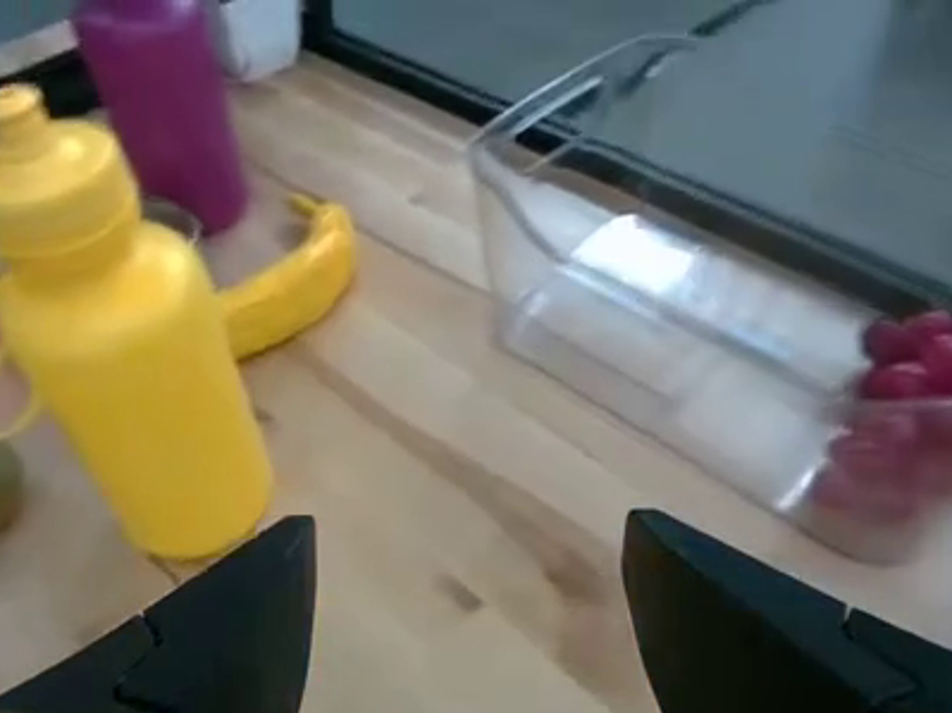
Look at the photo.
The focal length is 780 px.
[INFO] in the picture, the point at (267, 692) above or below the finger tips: below
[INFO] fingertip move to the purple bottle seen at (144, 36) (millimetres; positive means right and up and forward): (-153, 102, 354)
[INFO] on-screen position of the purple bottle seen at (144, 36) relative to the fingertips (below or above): above
